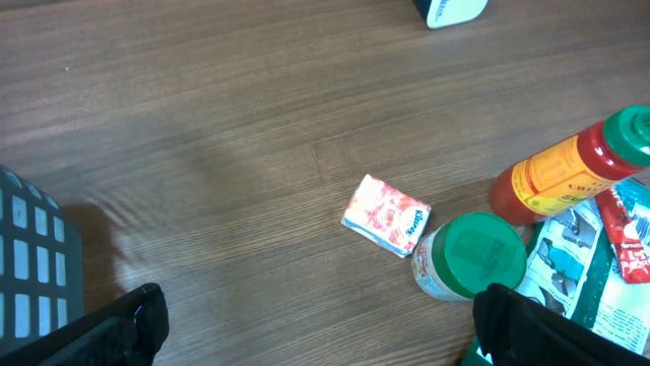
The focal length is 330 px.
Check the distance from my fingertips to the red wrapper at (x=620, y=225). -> around 14.9 in
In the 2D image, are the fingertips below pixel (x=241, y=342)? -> no
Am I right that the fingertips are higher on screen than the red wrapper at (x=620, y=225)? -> no
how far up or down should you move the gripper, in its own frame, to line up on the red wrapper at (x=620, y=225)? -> 4.3 in down
